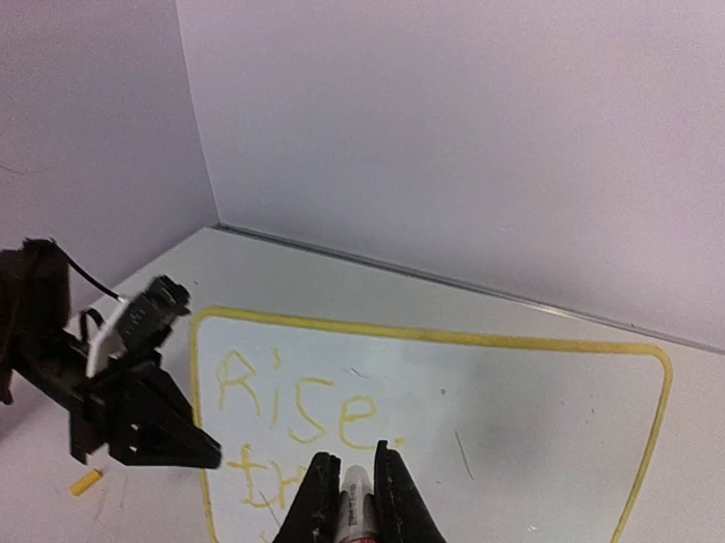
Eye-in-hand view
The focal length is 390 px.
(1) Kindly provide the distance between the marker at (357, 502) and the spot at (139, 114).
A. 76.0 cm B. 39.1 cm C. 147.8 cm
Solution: A
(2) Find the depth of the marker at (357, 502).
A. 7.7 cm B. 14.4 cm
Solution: A
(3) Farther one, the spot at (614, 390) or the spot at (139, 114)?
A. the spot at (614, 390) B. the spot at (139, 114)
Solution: B
